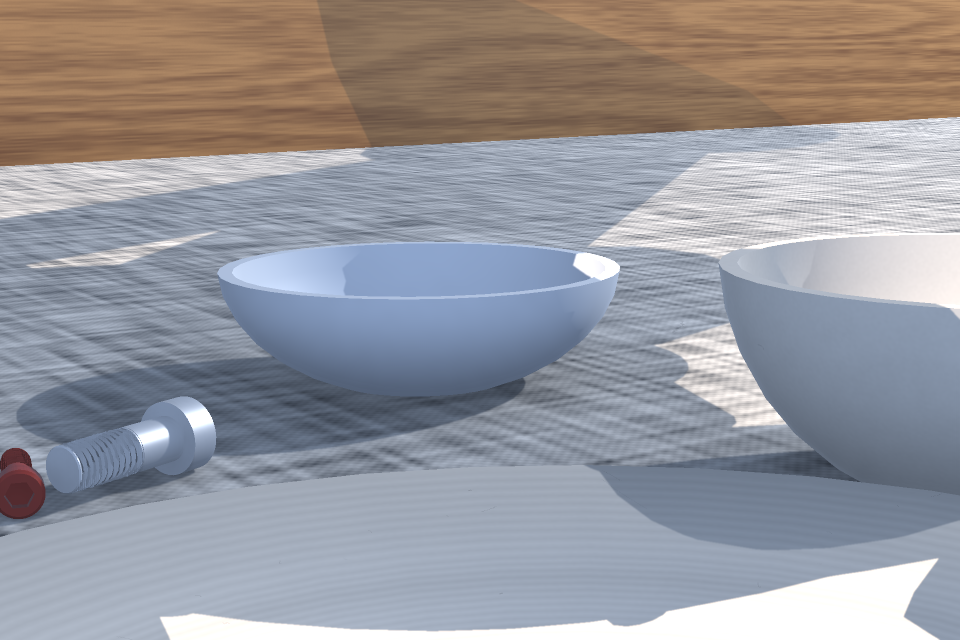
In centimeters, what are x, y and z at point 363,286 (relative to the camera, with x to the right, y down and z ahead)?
(-2.7, -0.8, 38.4)

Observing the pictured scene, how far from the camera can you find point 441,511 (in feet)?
0.696

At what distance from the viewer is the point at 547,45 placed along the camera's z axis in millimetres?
1094

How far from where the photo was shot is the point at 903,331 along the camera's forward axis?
230 mm

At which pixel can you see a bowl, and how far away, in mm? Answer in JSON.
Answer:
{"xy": [419, 328], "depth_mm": 311}

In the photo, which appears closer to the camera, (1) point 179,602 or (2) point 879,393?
(1) point 179,602

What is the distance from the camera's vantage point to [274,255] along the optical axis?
1.215 feet

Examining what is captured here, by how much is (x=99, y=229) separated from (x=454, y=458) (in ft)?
1.192

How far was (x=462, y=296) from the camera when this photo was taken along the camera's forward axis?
12.27 inches

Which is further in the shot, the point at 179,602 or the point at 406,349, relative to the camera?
the point at 406,349

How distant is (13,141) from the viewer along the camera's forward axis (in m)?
0.909

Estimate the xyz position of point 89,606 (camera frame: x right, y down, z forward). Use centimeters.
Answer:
(-4.3, 3.1, 18.2)

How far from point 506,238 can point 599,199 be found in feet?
0.451

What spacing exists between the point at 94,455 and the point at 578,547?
0.299ft

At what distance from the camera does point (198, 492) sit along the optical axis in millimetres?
268

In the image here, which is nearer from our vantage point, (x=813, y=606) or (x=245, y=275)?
(x=813, y=606)

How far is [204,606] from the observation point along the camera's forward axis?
186 mm

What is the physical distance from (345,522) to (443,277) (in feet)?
0.599
